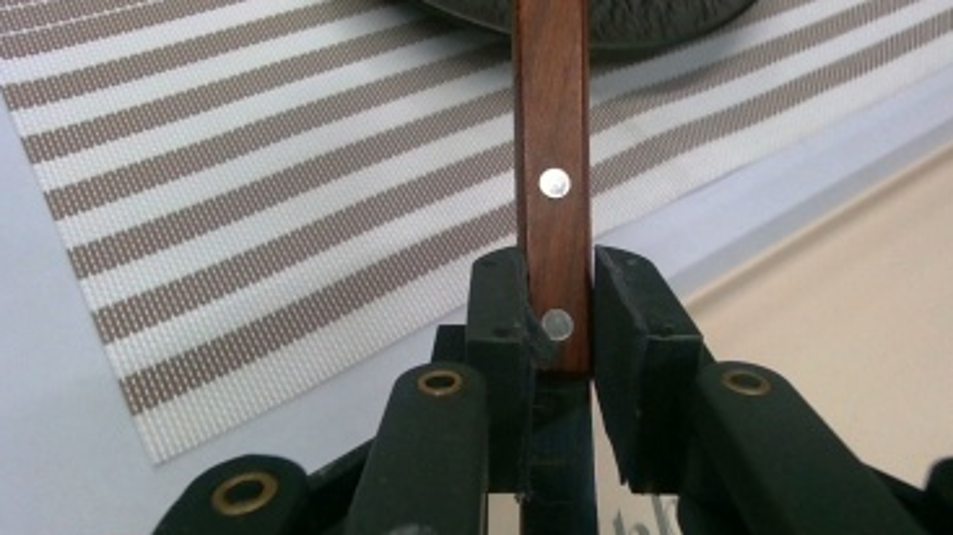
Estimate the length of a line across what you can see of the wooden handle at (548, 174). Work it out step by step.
True size ≈ 1.4 cm
Endpoints: (514, 175), (586, 174)
Size in pixels = √((586 − 514)² + (175 − 174)²) = 72 px
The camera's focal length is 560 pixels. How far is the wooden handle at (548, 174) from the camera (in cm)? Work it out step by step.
Depth = focal length × true size ÷ size in pixels = 560 × 1.4 ÷ 72 = 10.9 cm
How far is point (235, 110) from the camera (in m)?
0.193
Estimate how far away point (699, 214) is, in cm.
20.3
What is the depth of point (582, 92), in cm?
10.6
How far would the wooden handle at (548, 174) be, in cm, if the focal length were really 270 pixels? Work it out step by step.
Depth = focal length × true size ÷ size in pixels = 270 × 1.4 ÷ 72 = 5.2 cm
